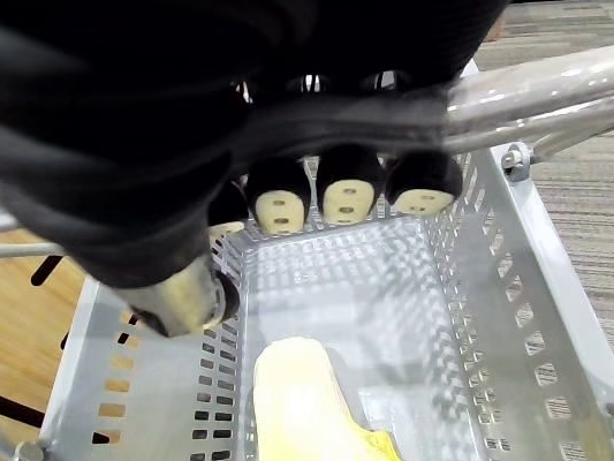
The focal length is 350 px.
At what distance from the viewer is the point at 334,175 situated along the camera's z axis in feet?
0.278

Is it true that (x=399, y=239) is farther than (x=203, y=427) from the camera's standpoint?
Yes

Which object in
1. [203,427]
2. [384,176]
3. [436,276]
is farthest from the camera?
[436,276]

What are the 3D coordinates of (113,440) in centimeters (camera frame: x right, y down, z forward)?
(-10.6, 11.6, 18.1)

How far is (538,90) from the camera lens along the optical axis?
76 mm

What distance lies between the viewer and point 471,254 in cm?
24.9

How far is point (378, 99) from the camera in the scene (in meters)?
0.077

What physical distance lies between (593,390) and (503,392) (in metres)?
0.105

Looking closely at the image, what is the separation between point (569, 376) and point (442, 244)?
19.1 centimetres

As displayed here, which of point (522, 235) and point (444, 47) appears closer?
point (444, 47)

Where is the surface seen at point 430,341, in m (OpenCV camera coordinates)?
(0.112, 0.102, 0.328)

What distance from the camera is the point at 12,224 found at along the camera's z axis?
7.8cm

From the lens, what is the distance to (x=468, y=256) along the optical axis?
0.857 ft

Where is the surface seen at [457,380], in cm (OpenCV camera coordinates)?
(12.7, 12.8, 30.6)

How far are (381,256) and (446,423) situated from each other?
0.533 ft

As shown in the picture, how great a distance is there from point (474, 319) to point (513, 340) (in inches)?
3.18

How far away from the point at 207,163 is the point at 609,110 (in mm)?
85

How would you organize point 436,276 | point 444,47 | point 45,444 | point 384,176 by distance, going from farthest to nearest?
1. point 436,276
2. point 45,444
3. point 384,176
4. point 444,47

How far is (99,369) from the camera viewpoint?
183mm

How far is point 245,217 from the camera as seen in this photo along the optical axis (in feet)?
0.319

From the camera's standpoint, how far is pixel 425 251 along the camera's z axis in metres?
0.376

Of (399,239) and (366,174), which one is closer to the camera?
(366,174)

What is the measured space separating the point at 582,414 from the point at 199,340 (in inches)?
9.61
